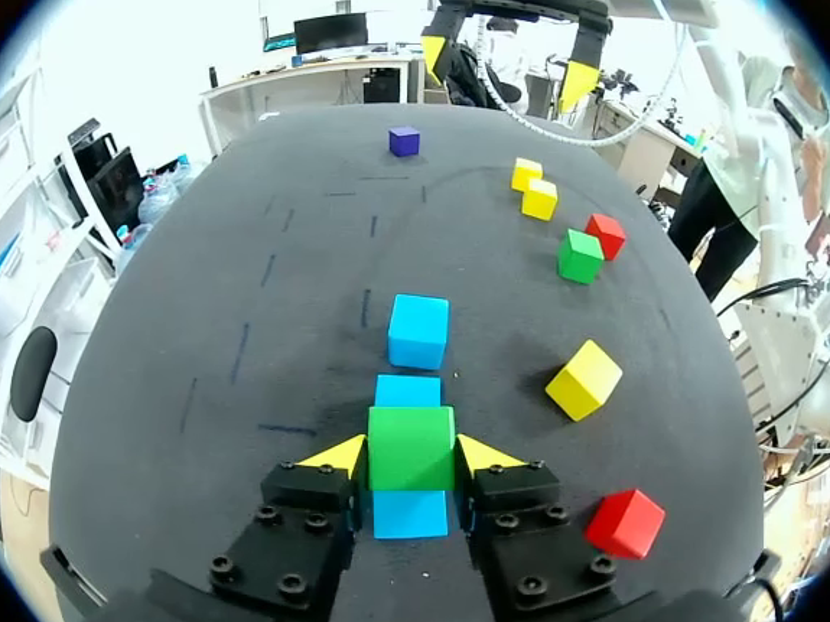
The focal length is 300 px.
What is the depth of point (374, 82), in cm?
167.5
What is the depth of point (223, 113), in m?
1.868
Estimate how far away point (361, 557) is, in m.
0.117
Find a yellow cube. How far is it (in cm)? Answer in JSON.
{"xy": [581, 388], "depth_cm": 14.4}
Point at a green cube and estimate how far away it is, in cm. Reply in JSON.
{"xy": [412, 440], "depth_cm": 9.8}
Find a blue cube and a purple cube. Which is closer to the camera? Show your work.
Blue cube: at (417, 335), depth ≈ 15.9 cm
Purple cube: at (404, 137), depth ≈ 32.4 cm
Depths: 15.9 < 32.4
Answer: blue cube
